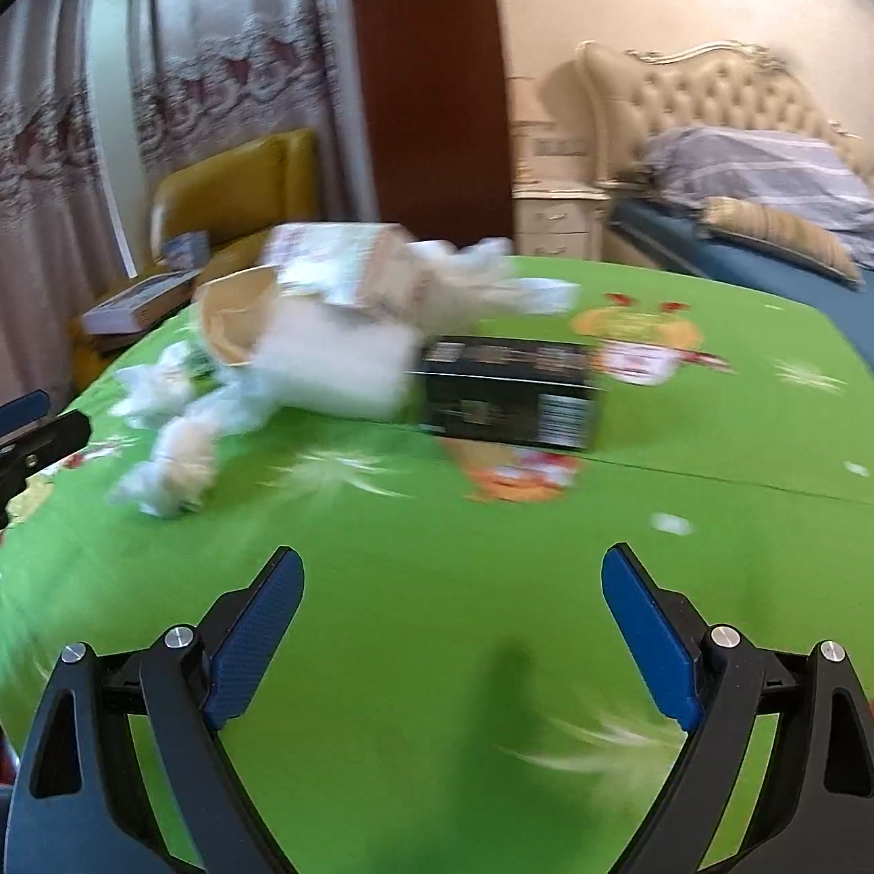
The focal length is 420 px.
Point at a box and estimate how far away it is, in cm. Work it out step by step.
Pixel: (531, 394)
Edge pixels: (423, 384), (597, 399)
Size in pixels = √((597 − 423)² + (399 − 384)²) = 175 px
True size ≈ 7.8 cm
Depth = focal length × true size ÷ size in pixels = 420 × 7.8 ÷ 175 = 18.7 cm
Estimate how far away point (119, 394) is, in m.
0.310
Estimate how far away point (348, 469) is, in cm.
20.0
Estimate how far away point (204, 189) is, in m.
1.190
